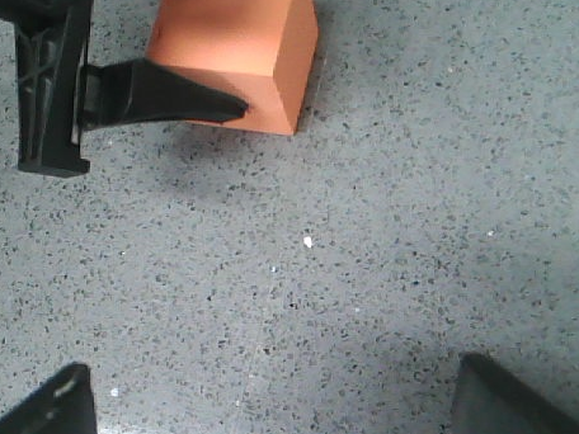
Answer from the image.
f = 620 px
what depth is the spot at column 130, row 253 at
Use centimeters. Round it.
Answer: 31 cm
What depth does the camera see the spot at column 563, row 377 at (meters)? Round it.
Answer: 0.27 m
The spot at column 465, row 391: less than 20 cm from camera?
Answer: yes
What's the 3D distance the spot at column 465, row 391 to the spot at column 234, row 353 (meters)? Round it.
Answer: 0.19 m
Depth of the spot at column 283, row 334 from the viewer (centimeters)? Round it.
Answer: 29 cm
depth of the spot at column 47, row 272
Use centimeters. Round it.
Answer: 32 cm
